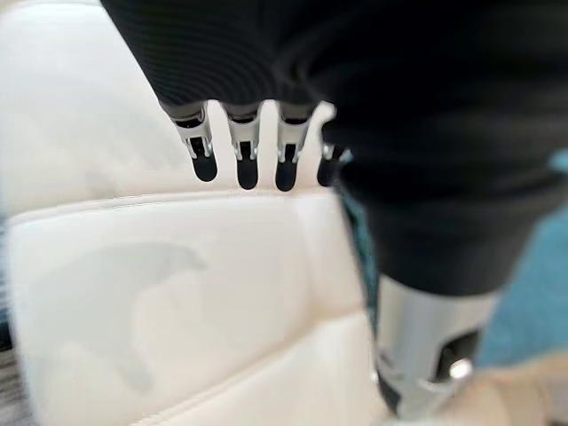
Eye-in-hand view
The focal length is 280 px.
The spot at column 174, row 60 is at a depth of 6.6 cm.
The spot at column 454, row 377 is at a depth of 6.6 cm.
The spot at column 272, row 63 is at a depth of 6.4 cm.
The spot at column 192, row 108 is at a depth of 9.6 cm.
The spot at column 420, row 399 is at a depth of 7.2 cm.
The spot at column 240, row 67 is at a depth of 6.7 cm.
